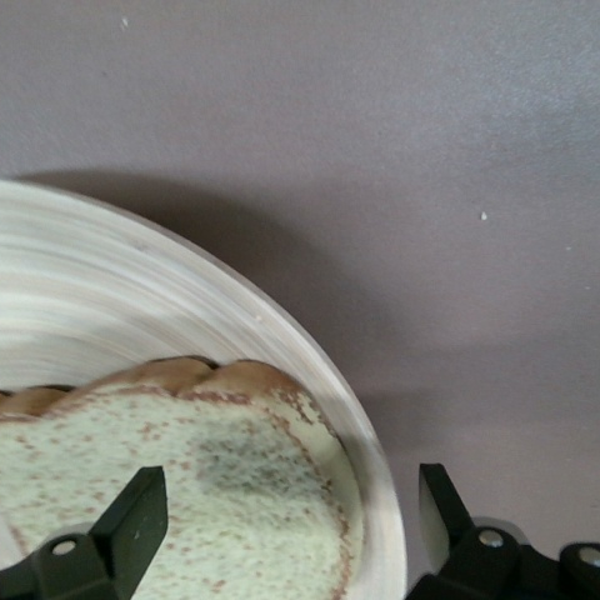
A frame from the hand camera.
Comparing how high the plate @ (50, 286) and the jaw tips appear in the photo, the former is higher.
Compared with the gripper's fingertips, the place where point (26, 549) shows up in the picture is lower.
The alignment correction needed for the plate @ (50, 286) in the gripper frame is 3 in to the left and 3 in up.
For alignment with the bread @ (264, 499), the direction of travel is left.
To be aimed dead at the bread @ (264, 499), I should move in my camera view down.
